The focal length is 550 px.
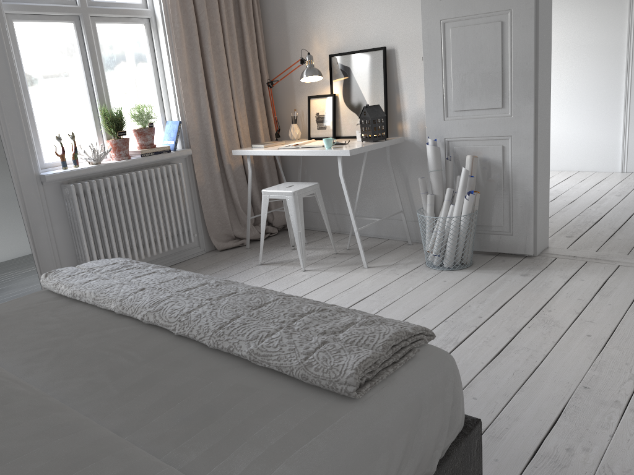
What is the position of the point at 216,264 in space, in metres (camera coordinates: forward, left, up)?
(3.99, 0.73, -0.21)

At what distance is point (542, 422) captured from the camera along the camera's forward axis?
186 cm

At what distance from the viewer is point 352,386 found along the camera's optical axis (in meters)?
1.12

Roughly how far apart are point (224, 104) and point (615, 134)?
4.13m

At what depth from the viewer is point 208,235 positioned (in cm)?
432

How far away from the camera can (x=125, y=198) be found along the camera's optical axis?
11.9 feet

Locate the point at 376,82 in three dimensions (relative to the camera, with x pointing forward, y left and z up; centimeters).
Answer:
(385, -41, 107)

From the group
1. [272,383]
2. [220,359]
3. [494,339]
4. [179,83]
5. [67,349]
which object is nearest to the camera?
[272,383]

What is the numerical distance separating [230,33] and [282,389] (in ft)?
11.8

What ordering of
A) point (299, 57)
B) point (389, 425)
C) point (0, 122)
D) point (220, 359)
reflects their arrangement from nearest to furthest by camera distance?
point (389, 425) → point (220, 359) → point (0, 122) → point (299, 57)

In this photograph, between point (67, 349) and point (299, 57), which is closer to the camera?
point (67, 349)

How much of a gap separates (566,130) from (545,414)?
490cm

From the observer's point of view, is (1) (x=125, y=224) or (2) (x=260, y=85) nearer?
(1) (x=125, y=224)

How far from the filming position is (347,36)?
3.97 metres

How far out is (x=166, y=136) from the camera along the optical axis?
13.2ft

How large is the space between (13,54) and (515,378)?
126 inches

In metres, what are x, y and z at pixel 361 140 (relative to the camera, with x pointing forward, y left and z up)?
(3.82, -0.31, 0.66)

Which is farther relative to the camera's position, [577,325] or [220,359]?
[577,325]

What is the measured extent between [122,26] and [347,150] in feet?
5.93

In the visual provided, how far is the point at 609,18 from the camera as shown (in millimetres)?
5502

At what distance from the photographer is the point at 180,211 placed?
4.01 metres

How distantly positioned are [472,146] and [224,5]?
6.96 ft

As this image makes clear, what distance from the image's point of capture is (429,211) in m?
3.49
